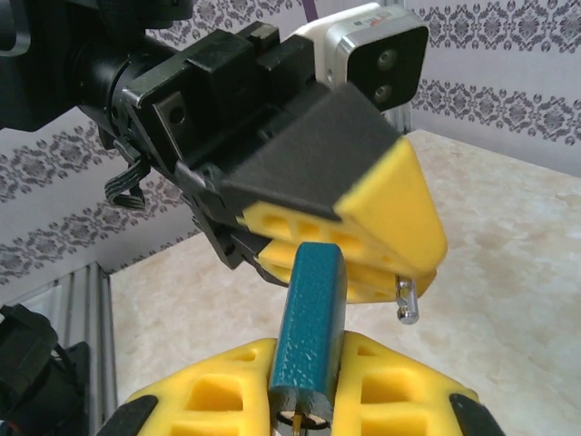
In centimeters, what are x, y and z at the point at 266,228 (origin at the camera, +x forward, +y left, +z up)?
(11.9, 0.8, -0.2)

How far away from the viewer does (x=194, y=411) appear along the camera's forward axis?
60mm

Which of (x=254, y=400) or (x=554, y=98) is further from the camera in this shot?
(x=554, y=98)

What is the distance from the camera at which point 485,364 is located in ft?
1.134

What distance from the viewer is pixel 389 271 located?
0.368 ft

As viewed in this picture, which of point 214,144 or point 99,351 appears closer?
point 214,144

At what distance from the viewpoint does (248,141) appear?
0.129m

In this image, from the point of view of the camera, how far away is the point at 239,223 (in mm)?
123

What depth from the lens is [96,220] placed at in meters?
0.652

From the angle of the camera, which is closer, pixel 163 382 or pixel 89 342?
pixel 163 382

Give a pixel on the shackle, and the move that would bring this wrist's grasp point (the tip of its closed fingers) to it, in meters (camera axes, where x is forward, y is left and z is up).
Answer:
[408,300], offset (0.026, -0.039, 0.009)

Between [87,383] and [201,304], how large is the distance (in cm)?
16.5

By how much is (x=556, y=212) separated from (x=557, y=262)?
105 mm

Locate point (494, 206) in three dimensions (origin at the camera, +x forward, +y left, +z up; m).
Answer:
(0.529, -0.304, 0.023)

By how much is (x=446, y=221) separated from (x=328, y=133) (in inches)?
18.66

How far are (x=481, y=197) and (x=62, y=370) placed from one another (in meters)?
0.612

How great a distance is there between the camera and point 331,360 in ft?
0.228

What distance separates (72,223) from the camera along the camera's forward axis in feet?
2.082
